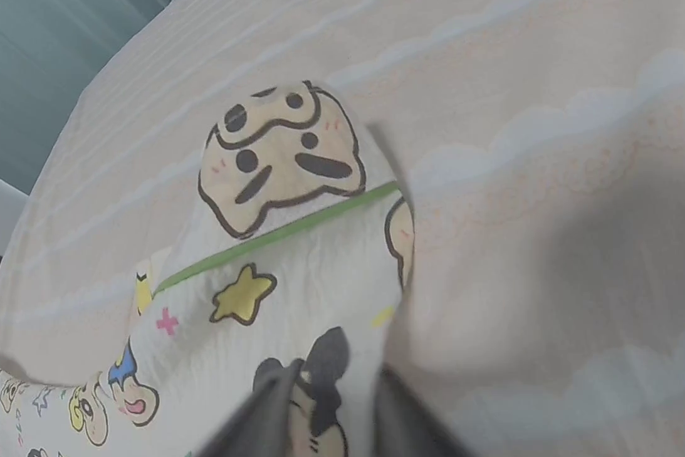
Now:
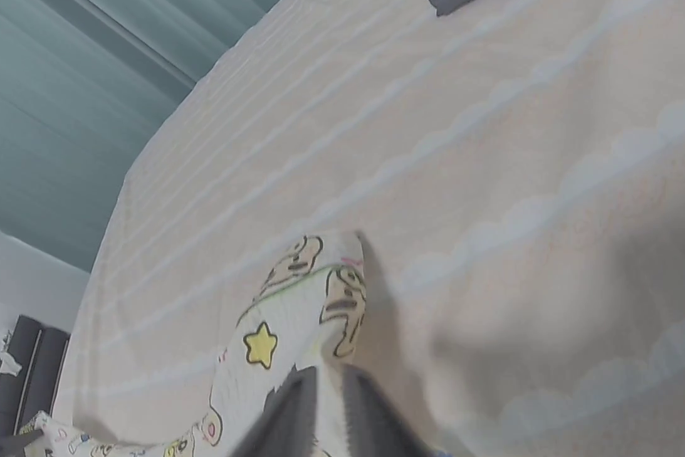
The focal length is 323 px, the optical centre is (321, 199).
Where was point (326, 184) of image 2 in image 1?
[309, 70]
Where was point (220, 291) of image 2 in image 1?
[154, 197]
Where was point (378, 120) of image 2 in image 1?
[386, 6]
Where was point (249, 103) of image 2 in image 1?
[228, 7]
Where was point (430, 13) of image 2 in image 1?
out of view
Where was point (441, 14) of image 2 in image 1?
out of view
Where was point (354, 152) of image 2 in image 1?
[351, 36]
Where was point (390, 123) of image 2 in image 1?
[402, 7]
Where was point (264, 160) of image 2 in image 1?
[234, 54]
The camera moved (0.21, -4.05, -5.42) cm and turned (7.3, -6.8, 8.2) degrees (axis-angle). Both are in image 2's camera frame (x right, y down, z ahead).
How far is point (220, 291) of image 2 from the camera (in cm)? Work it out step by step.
Match in image 1: (154, 197)
Lens distortion: too large to triangulate
Estimated depth ≈ 27.2 cm
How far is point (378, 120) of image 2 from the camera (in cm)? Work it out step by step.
Match in image 1: (386, 6)
Lens distortion: too large to triangulate
Estimated depth ≈ 24.1 cm
